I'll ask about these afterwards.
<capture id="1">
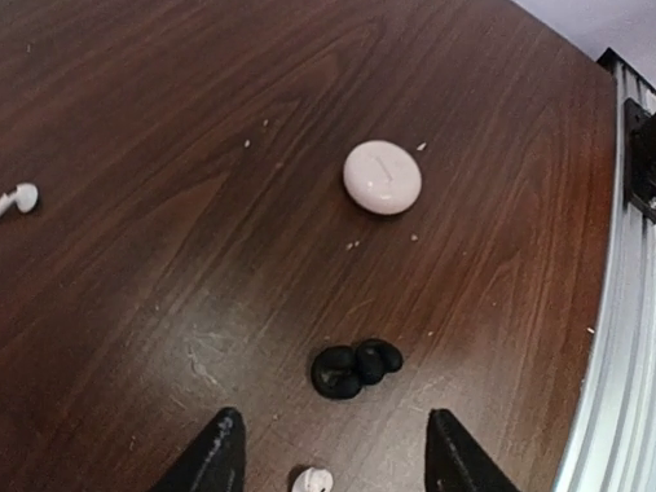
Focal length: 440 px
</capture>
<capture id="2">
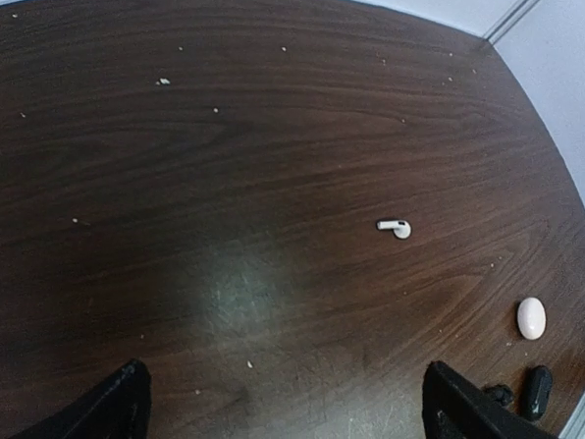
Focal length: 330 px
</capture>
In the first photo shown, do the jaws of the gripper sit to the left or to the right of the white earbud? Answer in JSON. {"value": "right"}
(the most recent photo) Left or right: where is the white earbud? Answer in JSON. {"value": "right"}
